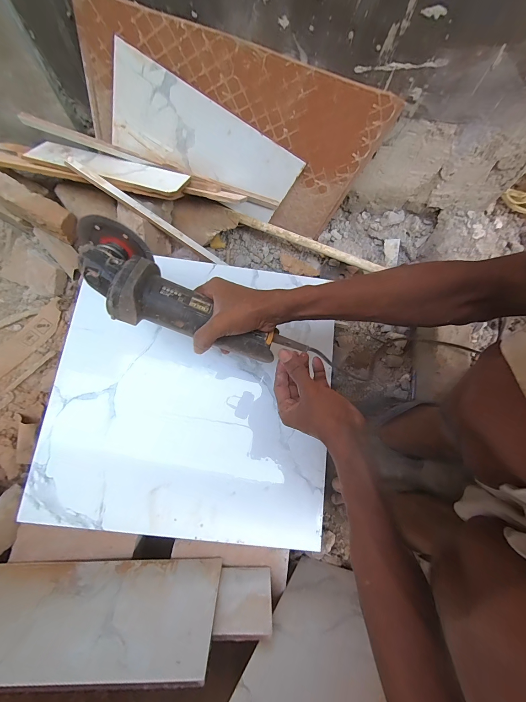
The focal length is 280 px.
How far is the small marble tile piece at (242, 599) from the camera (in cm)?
40.8
